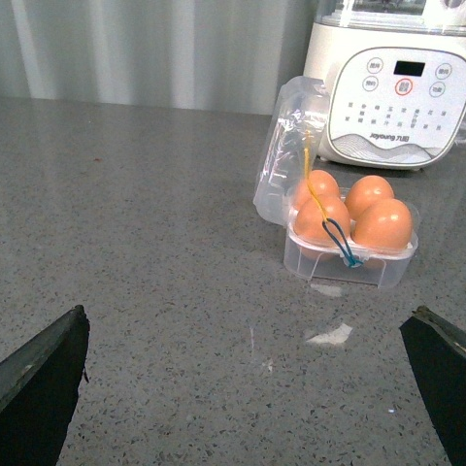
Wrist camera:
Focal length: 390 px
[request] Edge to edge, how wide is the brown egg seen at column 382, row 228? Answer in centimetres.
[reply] Looks like 3.9 centimetres.
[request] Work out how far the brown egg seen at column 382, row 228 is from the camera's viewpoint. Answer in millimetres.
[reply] 293 millimetres from the camera.
